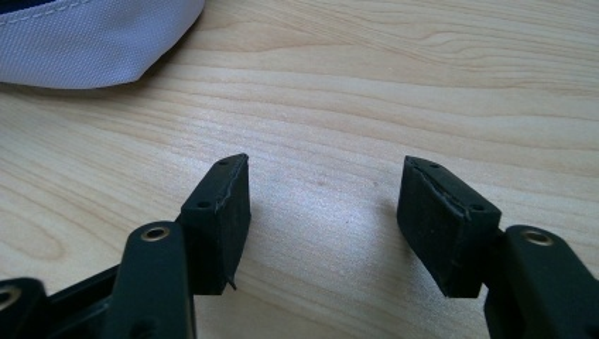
Prompt: For pixel (184, 75) and pixel (86, 250), how much farther from the camera is the first?
Response: about 40 millimetres

Prompt: At what distance from the camera does pixel (529, 93) appear?
Response: about 137 millimetres

Prompt: depth from camera for pixel (510, 102)
Response: about 135 millimetres

